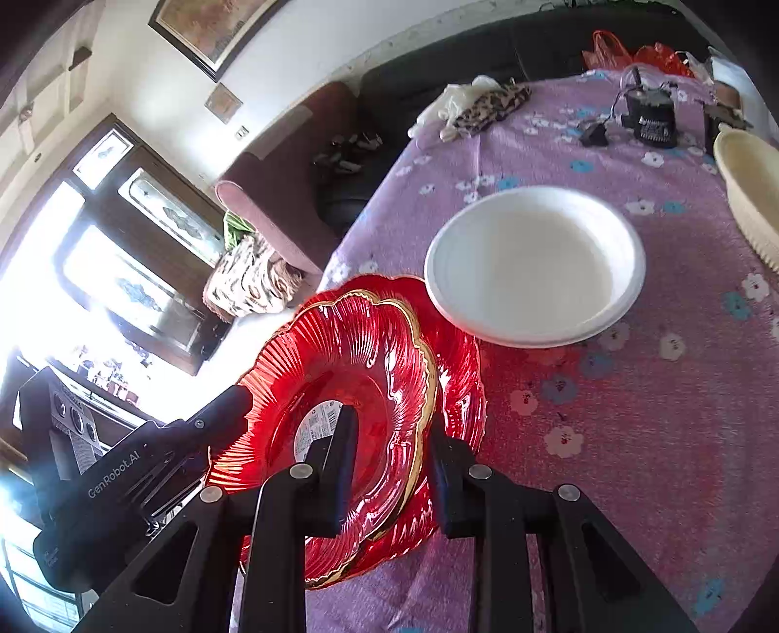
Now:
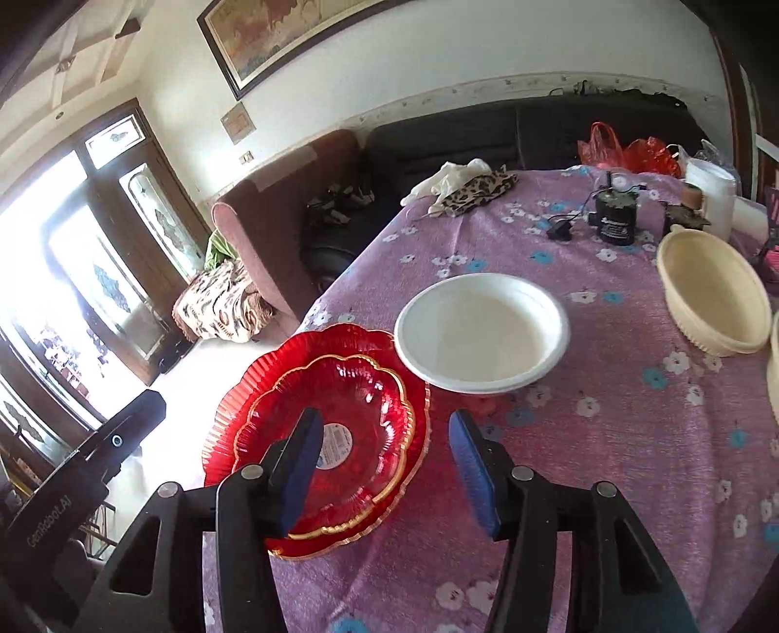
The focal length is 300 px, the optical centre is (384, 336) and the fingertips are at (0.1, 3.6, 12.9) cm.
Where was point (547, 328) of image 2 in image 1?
[613, 248]
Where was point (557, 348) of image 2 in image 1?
[635, 272]
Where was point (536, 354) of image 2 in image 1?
[605, 283]
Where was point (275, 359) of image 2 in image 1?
[293, 326]
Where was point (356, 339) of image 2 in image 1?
[379, 291]
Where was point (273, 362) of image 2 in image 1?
[291, 330]
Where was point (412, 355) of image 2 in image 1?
[450, 303]
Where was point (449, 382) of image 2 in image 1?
[504, 334]
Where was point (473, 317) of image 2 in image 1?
[518, 243]
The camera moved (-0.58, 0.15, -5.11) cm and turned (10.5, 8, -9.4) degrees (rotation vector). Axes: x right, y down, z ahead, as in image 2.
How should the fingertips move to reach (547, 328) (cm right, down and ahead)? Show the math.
In image 1: (613, 248)
Lens distortion: too large to triangulate
Depth ~ 20.8 cm
Right of the camera ~ 12.6 cm
Down from the camera ~ -0.6 cm
From the fingertips = (right, down, depth) - fingertips = (12.6, -0.6, 20.8) - (0.1, 3.6, 12.9) = (12.5, -4.2, 7.9) cm
Is that point where the fingertips would close? no
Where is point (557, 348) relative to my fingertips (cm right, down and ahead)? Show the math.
In image 1: (635, 272)
Lens distortion: too large to triangulate
Depth ~ 17.7 cm
Right of the camera ~ 11.6 cm
Down from the camera ~ 0.9 cm
From the fingertips = (right, down, depth) - fingertips = (11.6, 0.9, 17.7) - (0.1, 3.6, 12.9) = (11.5, -2.7, 4.8) cm
Is that point where the fingertips would close? no
